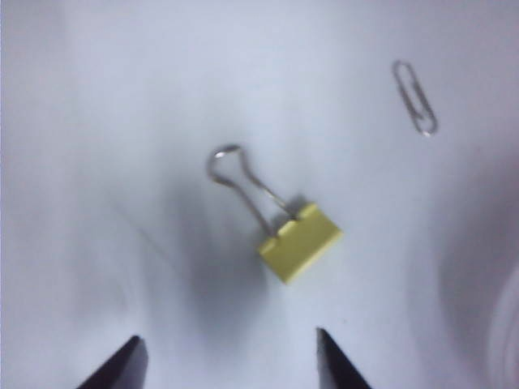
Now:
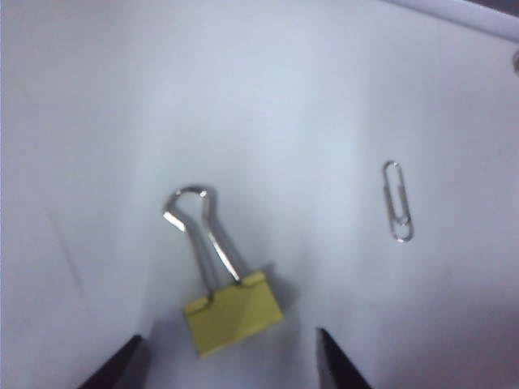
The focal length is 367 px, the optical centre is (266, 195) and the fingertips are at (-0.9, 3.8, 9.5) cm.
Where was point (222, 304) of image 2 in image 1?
[289, 239]
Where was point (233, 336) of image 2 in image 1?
[308, 260]
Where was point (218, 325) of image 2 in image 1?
[291, 256]
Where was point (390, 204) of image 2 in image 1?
[408, 102]
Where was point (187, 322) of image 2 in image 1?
[265, 261]
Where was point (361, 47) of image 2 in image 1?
out of view
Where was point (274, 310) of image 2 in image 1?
[334, 230]
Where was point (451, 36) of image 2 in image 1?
out of view
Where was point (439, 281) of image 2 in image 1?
[471, 161]
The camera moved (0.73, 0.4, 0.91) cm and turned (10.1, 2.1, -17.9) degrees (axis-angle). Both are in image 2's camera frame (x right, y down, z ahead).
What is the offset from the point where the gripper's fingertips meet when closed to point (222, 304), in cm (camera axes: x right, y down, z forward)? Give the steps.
In image 1: (289, 239)
Lens distortion: small
With the camera's turn undone = (289, 239) rotated by (-10.1, -2.1, 17.9) degrees = (251, 309)
Shift in x = 251 - 222 = 29 px
Pixels from centre = 251 - 266 = -15 px
Depth = (focal length * move right - pixels from centre * move ahead) / shift = (367 * 0.73 - (-15) * 0.91) / 29 = (267.91 - (-13.65)) / 29 = 281.56 / 29 = 9.7 cm
Right of the camera = (x - centre x) * depth / focal length = (222 - 266) * 9.7 / 367 = -1.2 cm
Down from the camera = (y - centre y) * depth / focal length = (304 - 195) * 9.7 / 367 = 2.9 cm
From the fingertips = (right, down, depth) - fingertips = (-1.2, 2.9, 9.7) - (-0.9, 3.8, 9.5) = (-0.3, -0.9, 0.2) cm
Would the fingertips close on that exact spot? maybe
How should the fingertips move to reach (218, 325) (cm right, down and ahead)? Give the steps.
In image 1: (291, 256)
Lens distortion: small
With the camera's turn undone = (291, 256) rotated by (-10.1, -2.1, 17.9) degrees = (247, 327)
Shift in x = 247 - 218 = 29 px
Pixels from centre = 247 - 266 = -19 px
Depth = (focal length * move right - pixels from centre * move ahead) / shift = (367 * 0.73 - (-19) * 0.91) / 29 = (267.91 - (-17.29)) / 29 = 285.2 / 29 = 9.8 cm
Right of the camera = (x - centre x) * depth / focal length = (218 - 266) * 9.8 / 367 = -1.3 cm
Down from the camera = (y - centre y) * depth / focal length = (325 - 195) * 9.8 / 367 = 3.5 cm
From the fingertips = (right, down, depth) - fingertips = (-1.3, 3.5, 9.8) - (-0.9, 3.8, 9.5) = (-0.4, -0.3, 0.3) cm
Would the fingertips close on that exact spot? yes
